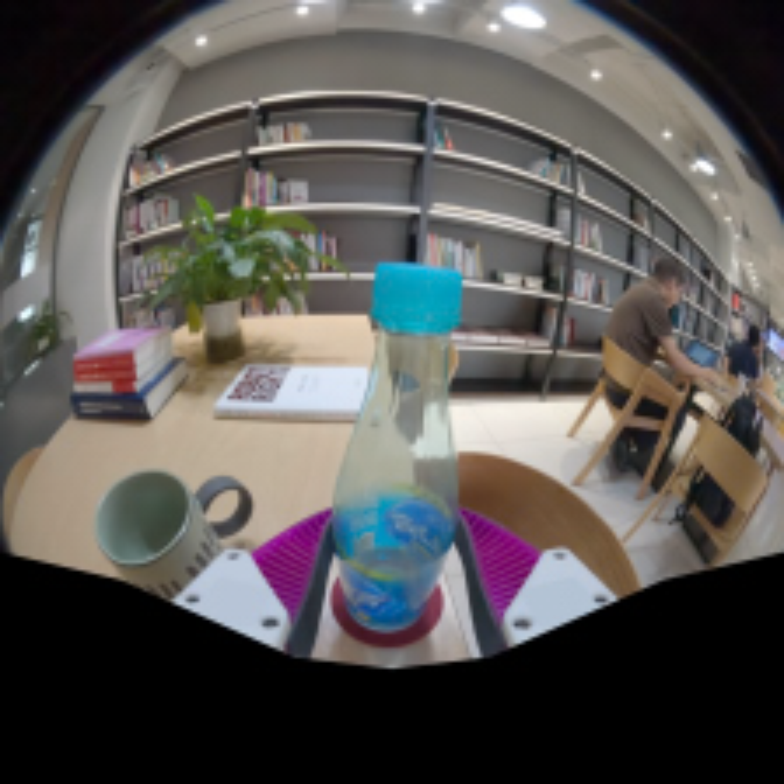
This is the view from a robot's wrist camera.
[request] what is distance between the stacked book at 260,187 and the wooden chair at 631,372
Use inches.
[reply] ~86.0 inches
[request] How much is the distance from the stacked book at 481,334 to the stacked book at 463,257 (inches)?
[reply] Best guess: 21.1 inches.
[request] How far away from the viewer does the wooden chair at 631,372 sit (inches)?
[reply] Roughly 40.7 inches.
